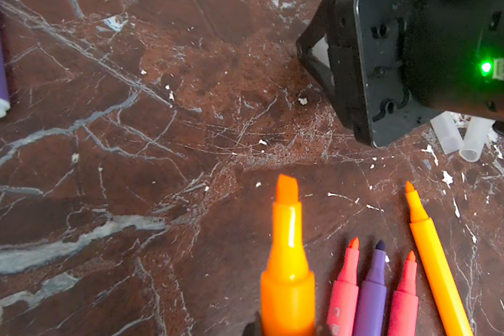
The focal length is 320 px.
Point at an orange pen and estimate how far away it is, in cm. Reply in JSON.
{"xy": [286, 284], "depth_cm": 8.2}
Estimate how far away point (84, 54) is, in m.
0.180
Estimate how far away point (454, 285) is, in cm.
21.3
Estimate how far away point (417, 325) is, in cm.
21.1
